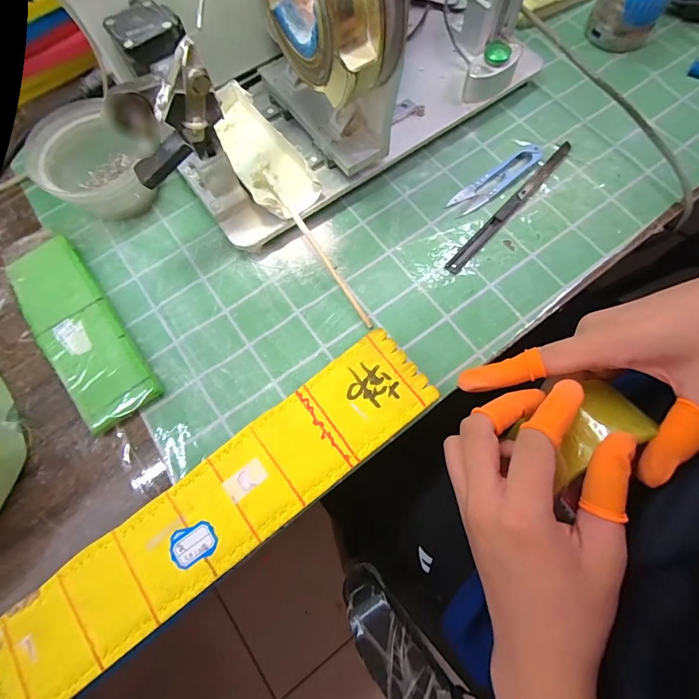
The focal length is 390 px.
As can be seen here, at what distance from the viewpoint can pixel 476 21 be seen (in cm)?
36.1

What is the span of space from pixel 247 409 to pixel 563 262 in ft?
0.945

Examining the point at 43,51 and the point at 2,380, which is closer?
the point at 2,380

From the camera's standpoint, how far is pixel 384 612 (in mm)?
287

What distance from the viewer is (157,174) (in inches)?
10.07

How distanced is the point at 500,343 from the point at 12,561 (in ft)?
1.273

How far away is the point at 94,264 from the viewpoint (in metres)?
0.342

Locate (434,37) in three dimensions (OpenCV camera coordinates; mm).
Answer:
(85, -314, 392)

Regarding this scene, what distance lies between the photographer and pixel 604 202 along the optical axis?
34.8 cm

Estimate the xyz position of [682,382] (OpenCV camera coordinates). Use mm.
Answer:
(195, 19, 228)

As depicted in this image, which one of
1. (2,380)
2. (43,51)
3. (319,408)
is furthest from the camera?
(43,51)

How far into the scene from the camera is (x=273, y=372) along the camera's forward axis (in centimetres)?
30.7

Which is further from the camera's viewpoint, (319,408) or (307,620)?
(307,620)

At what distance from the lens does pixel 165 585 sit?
0.239 m

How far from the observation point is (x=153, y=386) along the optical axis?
0.295 meters

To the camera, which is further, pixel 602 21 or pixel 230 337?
pixel 602 21

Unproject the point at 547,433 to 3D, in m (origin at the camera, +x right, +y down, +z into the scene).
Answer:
(0.111, 0.047, 0.219)

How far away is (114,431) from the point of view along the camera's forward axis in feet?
0.975

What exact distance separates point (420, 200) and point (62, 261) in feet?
1.038

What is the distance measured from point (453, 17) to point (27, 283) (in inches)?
18.98

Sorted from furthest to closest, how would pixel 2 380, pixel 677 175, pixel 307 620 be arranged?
pixel 307 620 → pixel 677 175 → pixel 2 380

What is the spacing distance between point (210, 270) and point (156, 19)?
18.0 centimetres

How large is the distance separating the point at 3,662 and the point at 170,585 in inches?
4.09
